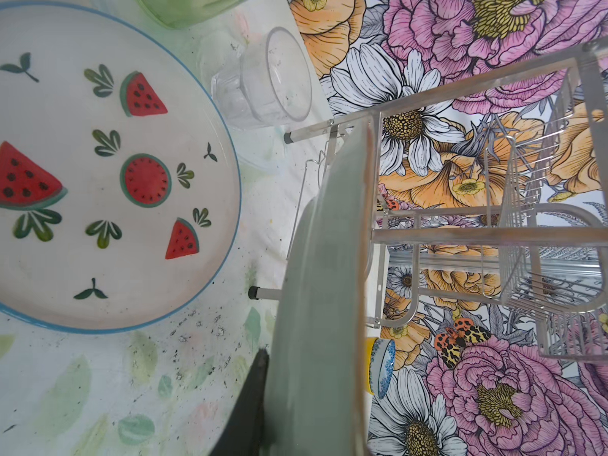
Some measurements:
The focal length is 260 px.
Seen from the camera, the watermelon plate at pixel (x=86, y=169) lies at a depth of 165 millimetres.
The surface at (x=554, y=280) has a depth from the camera of 784 millimetres.
Of the surface at (x=242, y=82) and the surface at (x=15, y=98), the one with the larger depth is the surface at (x=242, y=82).
In this photo, of the surface at (x=114, y=108) and the surface at (x=37, y=219), the more distant one is the surface at (x=114, y=108).
The distance from the camera to the surface at (x=483, y=117) is 515 millimetres.
The distance of the surface at (x=242, y=82) from the watermelon plate at pixel (x=86, y=169) is about 154 millimetres.
The range from the camera to the surface at (x=170, y=78) is 216 millimetres.
Measured in 3D, the distance from the surface at (x=483, y=117) to the surface at (x=170, y=78) is 562 millimetres.
